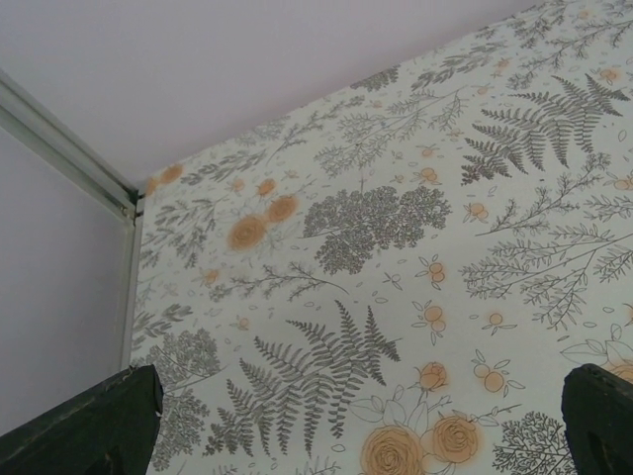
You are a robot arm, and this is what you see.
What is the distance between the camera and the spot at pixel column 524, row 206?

31.7 centimetres.

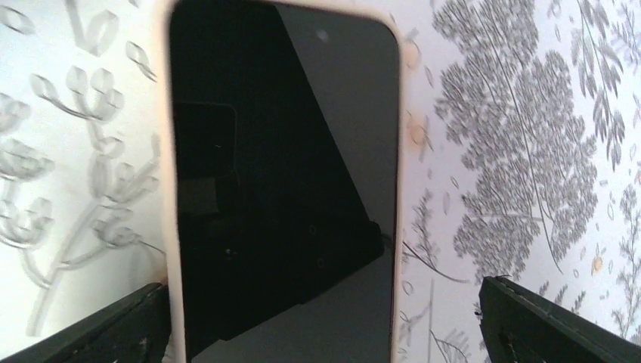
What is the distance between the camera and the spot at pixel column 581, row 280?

18.7 centimetres.

